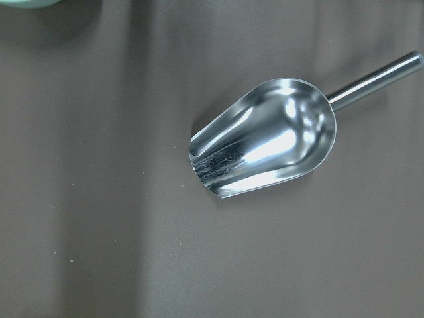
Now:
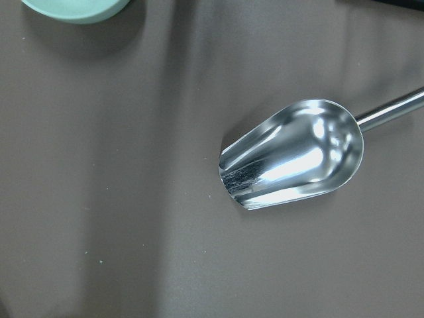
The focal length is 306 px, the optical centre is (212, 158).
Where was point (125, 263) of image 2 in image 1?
[97, 260]
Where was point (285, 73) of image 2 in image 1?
[254, 53]
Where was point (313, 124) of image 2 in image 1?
[285, 105]
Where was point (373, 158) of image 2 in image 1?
[349, 137]
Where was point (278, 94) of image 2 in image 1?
[248, 75]
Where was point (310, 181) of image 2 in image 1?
[284, 165]
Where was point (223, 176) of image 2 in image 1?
[195, 163]
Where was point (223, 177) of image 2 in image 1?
[195, 164]
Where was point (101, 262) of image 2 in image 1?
[71, 261]
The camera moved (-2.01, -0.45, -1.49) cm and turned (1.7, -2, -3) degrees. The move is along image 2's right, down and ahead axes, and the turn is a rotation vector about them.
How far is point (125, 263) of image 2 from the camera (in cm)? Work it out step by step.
Same point in image 1: (97, 260)
Lens distortion: small
With the camera's turn undone = (97, 260) rotated by (-1.7, 2, 3) degrees = (103, 263)
Parallax in x = 103 - 125 = -22 px
Pixels from centre = 103 - 212 = -109 px
Depth = (focal length * move right - pixels from centre * move ahead) / parallax = (306 * (-2.01) - (-109) * (-1.49)) / (-22) = (-615.06 - 162.41) / (-22) = -777.47 / (-22) = 35.3 cm
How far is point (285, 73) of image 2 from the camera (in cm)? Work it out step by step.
Same point in image 1: (254, 53)
Lens distortion: small
With the camera's turn undone = (254, 53) rotated by (-1.7, 2, 3) degrees = (270, 65)
Parallax in x = 270 - 285 = -15 px
Pixels from centre = 270 - 212 = 58 px
Depth = (focal length * move right - pixels from centre * move ahead) / parallax = (306 * (-2.01) - 58 * (-1.49)) / (-15) = (-615.06 - (-86.42)) / (-15) = -528.64 / (-15) = 35.2 cm
